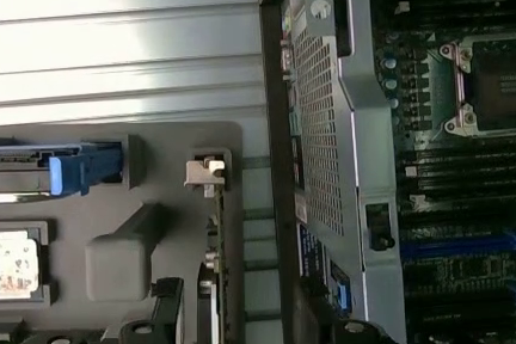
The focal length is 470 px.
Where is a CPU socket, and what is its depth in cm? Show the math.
Pixel: (508, 75)
Endpoints: (504, 34), (510, 132)
Apparent size = √((510 - 504)² + (132 - 34)²) = 98 px
Real size ≈ 7.3 cm
Distance = focal length × real size / apparent size = 470 × 7.3 / 98 = 35.0 cm
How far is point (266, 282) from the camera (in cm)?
36.5
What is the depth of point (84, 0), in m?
0.36
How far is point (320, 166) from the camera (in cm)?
25.7
